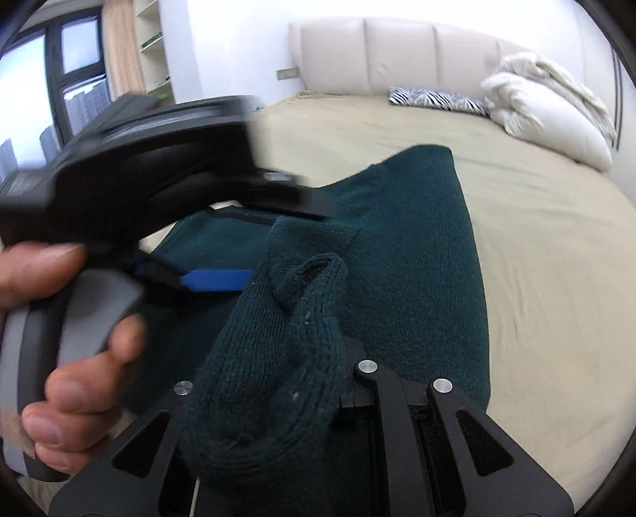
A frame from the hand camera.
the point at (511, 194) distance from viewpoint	0.317 m
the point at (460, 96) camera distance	1.117 m
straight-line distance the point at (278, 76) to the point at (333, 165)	1.647 m
